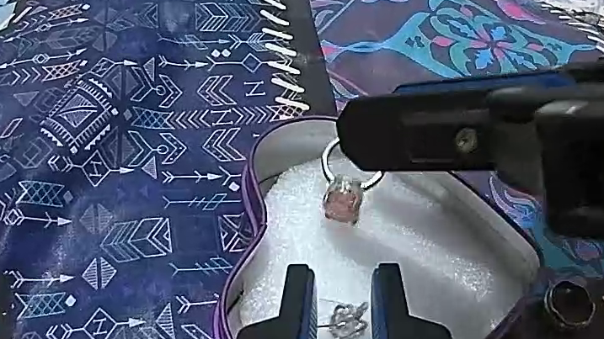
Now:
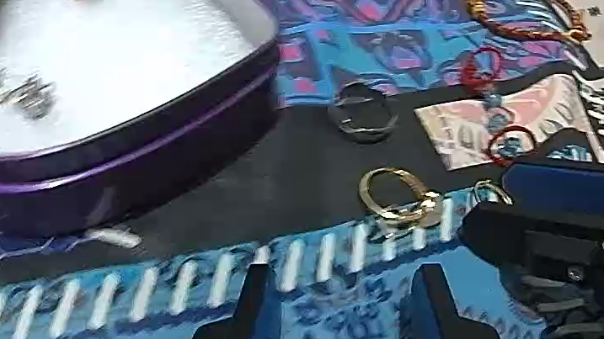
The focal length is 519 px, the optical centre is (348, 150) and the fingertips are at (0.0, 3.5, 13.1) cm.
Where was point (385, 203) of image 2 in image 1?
out of view
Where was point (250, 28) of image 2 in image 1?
[516, 262]
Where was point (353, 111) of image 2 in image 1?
[562, 306]
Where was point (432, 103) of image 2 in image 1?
out of view
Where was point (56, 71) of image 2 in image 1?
[351, 295]
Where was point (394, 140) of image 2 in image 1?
[593, 327]
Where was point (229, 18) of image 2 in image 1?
[493, 250]
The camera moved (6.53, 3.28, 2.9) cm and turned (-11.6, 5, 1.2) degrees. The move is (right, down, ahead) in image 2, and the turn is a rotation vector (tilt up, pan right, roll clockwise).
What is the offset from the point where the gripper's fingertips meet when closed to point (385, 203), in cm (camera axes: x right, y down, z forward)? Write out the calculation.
Match in image 1: out of view, so can't triangulate
Depth by eye ~ 15.2 cm
Right of the camera = (x - centre x) * depth / focal length = (385 - 348) * 15.2 / 519 = 1.1 cm
Down from the camera = (y - centre y) * depth / focal length = (203 - 150) * 15.2 / 519 = 1.6 cm
Offset = (right, down, depth) - fingertips = (1.1, 1.6, 15.2) - (0.0, 3.5, 13.1) = (1.1, -1.9, 2.1) cm
Between the fingers? no
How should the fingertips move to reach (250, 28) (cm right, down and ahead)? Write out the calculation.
Match in image 1: (516, 262)
Lens distortion: small
Corrected for the turn = (516, 262) rotated by (11.6, -5, -1.2) degrees = (465, 151)
Parallax in x = 465 - 250 = 215 px
Pixels from centre = 465 - 348 = 117 px
Depth = (focal length * move right - pixels from centre * move ahead) / parallax = (519 * 6.53 - 117 * 2.9) / 215 = (3389.07 - 339.3) / 215 = 3049.77 / 215 = 14.2 cm
Right of the camera ~ -2.8 cm
Down from the camera ~ -3.5 cm
Offset = (right, down, depth) - fingertips = (-2.8, -3.5, 14.2) - (0.0, 3.5, 13.1) = (-2.8, -7.0, 1.1) cm
Between the fingers? no
